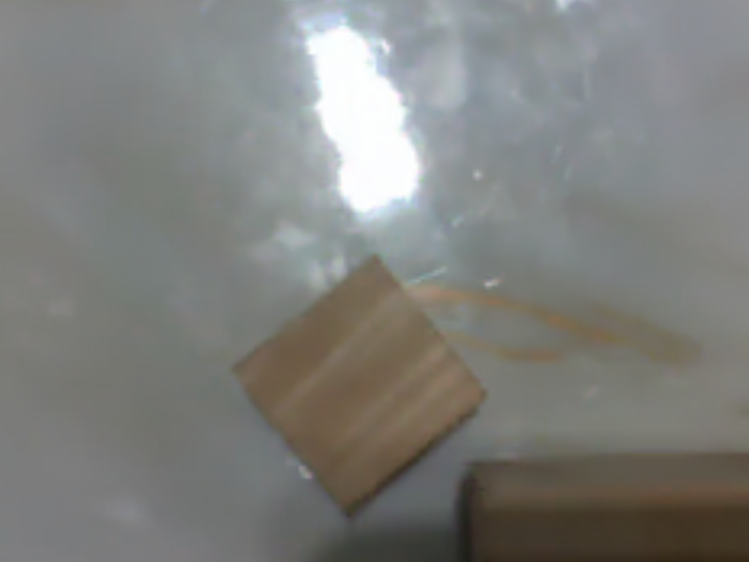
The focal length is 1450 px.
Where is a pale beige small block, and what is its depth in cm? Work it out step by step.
Location: (358, 383)
Edges: (289, 442), (432, 328)
Apparent size = √((432 − 289)² + (442 − 328)²) = 183 px
True size ≈ 2.9 cm
Distance from the camera = focal length × true size / apparent size = 1450 × 2.9 / 183 = 23.0 cm
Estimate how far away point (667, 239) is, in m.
0.26
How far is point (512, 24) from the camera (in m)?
0.26
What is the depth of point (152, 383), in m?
0.26
